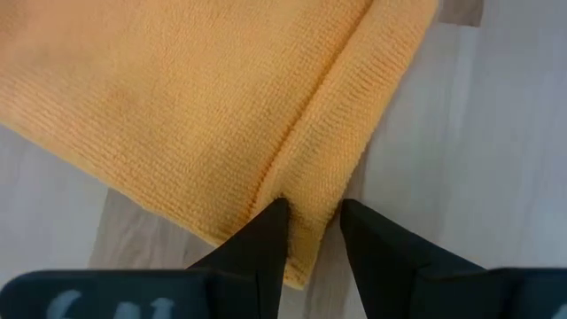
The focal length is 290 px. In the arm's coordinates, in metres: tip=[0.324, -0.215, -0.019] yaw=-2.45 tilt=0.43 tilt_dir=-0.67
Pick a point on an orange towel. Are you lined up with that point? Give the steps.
Orange towel: pixel (312, 191)
Spot straight below the gripper: (312, 212)
Error right in the picture ≈ 0.000 m
Error up in the picture ≈ 0.008 m
Picture right, in the arm's axes = (cos(yaw), sin(yaw)) = (cos(-2.45), sin(-2.45)) = (-0.770, -0.638)
Picture up, in the arm's axes = (-sin(yaw), cos(yaw)) = (0.638, -0.770)
Move = error right × picture right + error up × picture up = 0.000 × (-0.770, -0.638) + 0.008 × (0.638, -0.770) = (0.005, -0.006) m
Goal = tip + move = (0.324, -0.215) + (0.005, -0.006) = (0.329, -0.221) m
Length of the move = √(0.005² + (-0.006)²) = 0.008 m
Lined up (within 0.02 m)? 0.008 < 0.02, so yes
